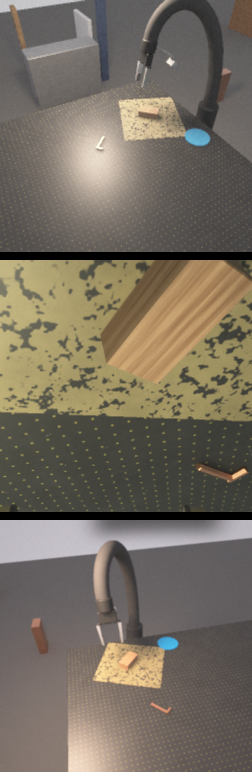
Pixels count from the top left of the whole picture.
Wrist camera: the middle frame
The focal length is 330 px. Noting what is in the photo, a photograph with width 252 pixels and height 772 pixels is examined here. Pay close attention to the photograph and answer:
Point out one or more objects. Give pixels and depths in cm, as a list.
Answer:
- block (174, 305): 18.6 cm
- hex key (222, 473): 41.1 cm

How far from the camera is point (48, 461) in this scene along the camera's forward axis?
335 mm

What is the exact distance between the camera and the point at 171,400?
0.978 ft

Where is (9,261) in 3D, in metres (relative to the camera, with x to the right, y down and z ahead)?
(-0.066, -0.071, 0.182)

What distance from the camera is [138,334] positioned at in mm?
196

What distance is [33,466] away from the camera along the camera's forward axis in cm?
33.6

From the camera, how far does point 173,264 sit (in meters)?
0.181

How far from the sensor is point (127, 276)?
204mm

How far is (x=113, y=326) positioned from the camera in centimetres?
21.6

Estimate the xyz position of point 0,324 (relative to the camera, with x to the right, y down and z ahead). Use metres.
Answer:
(-0.082, -0.041, 0.208)

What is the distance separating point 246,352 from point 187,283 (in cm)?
11.7

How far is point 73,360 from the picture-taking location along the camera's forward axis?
0.242 meters
